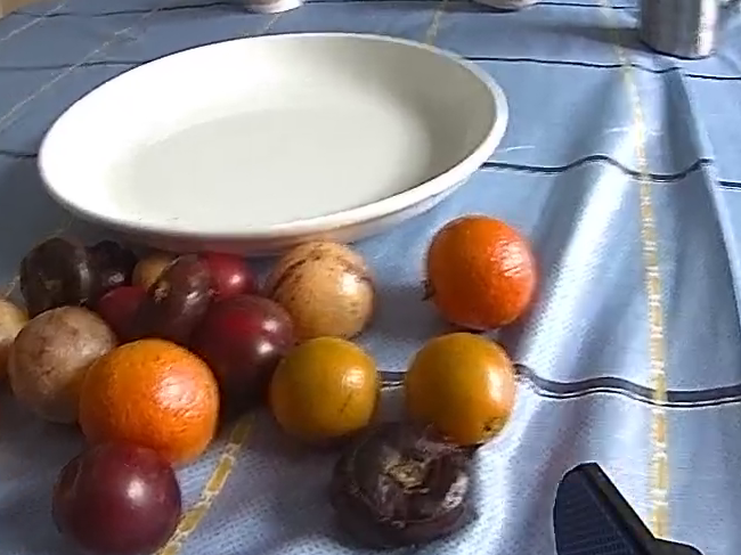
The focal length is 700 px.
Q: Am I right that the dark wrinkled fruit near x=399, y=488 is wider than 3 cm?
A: Yes
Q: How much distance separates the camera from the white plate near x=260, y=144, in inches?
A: 16.1 in
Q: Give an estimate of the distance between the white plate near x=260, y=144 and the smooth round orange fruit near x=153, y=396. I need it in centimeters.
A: 22.7 cm
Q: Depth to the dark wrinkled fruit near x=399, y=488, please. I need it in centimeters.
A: 20.0 cm
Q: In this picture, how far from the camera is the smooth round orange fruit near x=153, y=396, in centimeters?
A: 21.7 cm
